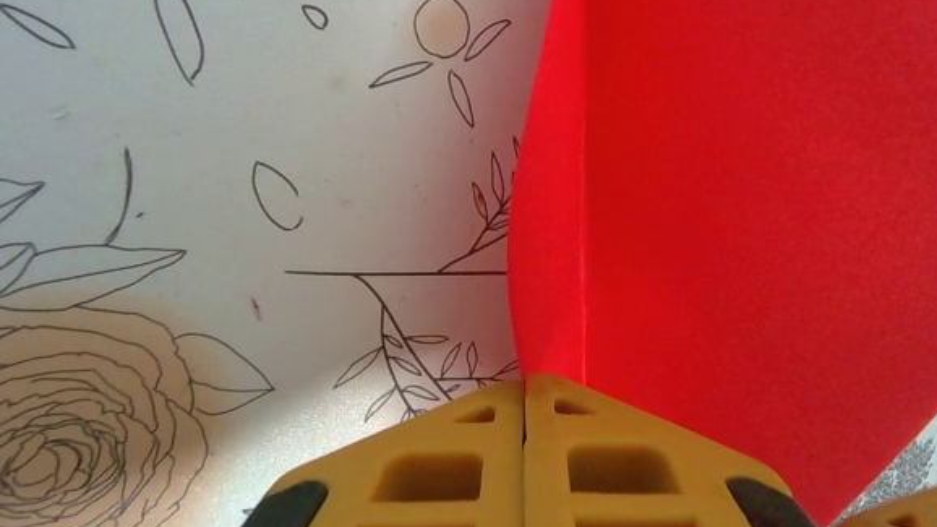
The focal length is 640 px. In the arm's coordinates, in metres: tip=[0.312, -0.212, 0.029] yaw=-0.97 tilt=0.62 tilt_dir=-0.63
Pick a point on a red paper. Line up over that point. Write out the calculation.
Red paper: pixel (772, 248)
Spot straight below the gripper: (459, 352)
Gap right in the picture ≈ 0.047 m
Gap up in the picture ≈ 0.017 m
Picture right, in the arm's axes = (cos(yaw), sin(yaw)) = (cos(-0.97), sin(-0.97)) = (0.565, -0.825)
Picture up, in the arm's axes = (-sin(yaw), cos(yaw)) = (0.825, 0.565)
Move = gap right × picture right + gap up × picture up = 0.047 × (0.565, -0.825) + 0.017 × (0.825, 0.565) = (0.041, -0.029) m
Target = tip + move = (0.312, -0.212) + (0.041, -0.029) = (0.353, -0.241) m
Distance to move = √(0.041² + (-0.029)²) = 0.050 m
Lined up before moving (within 0.02 m)? 0.050 ≥ 0.02, so no
